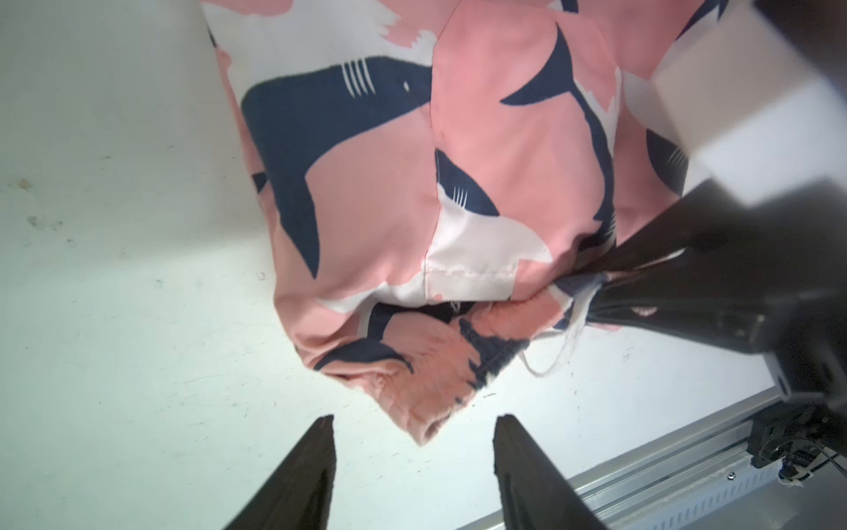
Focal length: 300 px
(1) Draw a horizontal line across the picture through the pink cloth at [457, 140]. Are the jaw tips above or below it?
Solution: The jaw tips appear below the pink cloth at [457, 140] in the picture.
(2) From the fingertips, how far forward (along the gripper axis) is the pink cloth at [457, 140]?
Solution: It's 76 millimeters.
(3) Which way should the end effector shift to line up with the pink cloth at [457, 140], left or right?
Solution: Looks like right.
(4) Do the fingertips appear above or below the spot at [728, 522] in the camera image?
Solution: The fingertips appear above the spot at [728, 522] in the camera image.
